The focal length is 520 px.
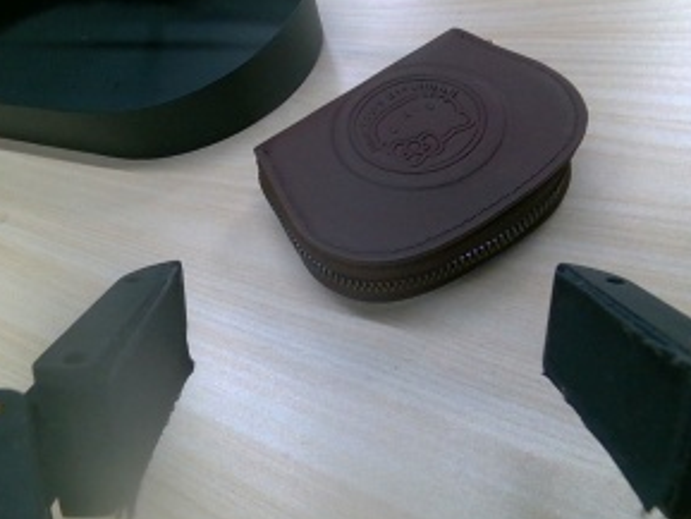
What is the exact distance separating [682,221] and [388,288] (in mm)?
99

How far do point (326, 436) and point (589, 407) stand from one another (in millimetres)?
86

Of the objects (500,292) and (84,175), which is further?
(84,175)

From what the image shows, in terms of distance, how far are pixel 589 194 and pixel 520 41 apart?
97mm

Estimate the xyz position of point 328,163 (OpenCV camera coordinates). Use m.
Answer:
(-0.006, -0.033, 0.182)

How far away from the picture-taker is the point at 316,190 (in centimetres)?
17.7

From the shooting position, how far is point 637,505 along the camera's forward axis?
13.1 cm

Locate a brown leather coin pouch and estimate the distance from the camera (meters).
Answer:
(424, 154), 0.176 meters

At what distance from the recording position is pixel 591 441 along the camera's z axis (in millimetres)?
141

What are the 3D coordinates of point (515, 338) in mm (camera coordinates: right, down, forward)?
(52, 24, 161)

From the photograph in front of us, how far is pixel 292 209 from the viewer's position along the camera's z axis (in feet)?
0.573

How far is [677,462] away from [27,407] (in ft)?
0.272

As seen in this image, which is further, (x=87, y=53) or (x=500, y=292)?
(x=87, y=53)

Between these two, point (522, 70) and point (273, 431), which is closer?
point (273, 431)

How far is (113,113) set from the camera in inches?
9.00

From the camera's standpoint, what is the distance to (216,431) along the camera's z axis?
6.38 inches

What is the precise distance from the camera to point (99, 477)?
67 millimetres

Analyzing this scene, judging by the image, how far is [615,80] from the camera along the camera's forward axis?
0.715 ft
